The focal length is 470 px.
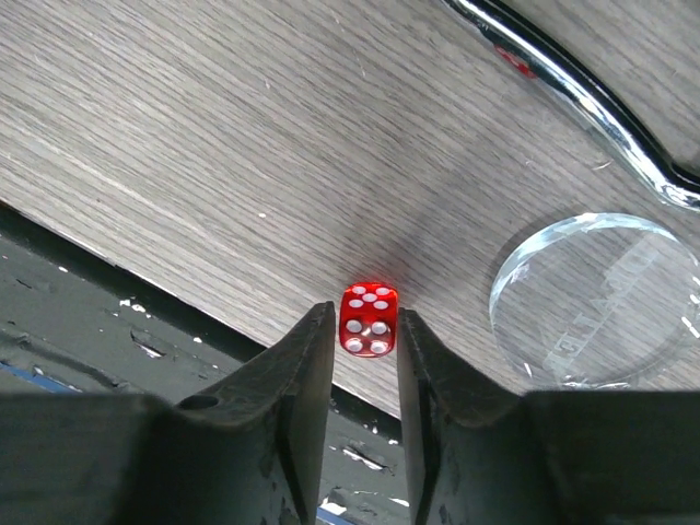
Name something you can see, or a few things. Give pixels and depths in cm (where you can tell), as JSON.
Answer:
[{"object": "red die", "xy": [370, 322], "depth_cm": 14.5}, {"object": "clear round disc", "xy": [598, 298]}]

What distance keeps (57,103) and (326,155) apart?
0.080 meters

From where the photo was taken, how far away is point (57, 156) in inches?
5.90

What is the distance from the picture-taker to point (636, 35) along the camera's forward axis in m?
0.111

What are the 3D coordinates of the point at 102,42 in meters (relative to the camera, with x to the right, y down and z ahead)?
(-0.067, -0.060, 0.131)

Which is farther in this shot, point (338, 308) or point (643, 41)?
point (338, 308)

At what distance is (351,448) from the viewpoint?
7.76 inches

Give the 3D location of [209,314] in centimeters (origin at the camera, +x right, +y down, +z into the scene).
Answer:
(-5.1, 1.9, 17.3)

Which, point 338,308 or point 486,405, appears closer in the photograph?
point 486,405

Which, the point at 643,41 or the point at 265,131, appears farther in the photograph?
the point at 265,131

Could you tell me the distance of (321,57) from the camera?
12.4cm

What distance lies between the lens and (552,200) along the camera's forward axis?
13.4 cm

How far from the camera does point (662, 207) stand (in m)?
0.130

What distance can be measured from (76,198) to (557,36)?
0.150 m

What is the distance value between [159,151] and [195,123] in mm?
16

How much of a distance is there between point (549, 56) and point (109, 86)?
118 millimetres

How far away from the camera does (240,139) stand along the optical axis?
13.8cm

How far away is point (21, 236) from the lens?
0.168 meters
